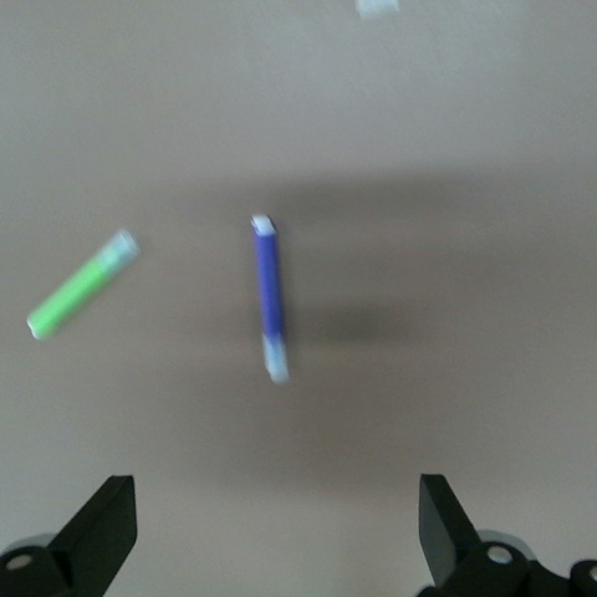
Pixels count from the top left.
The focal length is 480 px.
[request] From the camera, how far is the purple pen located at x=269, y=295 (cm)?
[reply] Close to 37.2 cm.
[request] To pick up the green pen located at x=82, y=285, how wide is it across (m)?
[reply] roughly 0.025 m
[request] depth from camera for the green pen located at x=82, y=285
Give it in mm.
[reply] Around 397 mm.
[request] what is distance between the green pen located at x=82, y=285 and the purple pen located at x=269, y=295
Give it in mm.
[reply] Roughly 159 mm in a straight line.
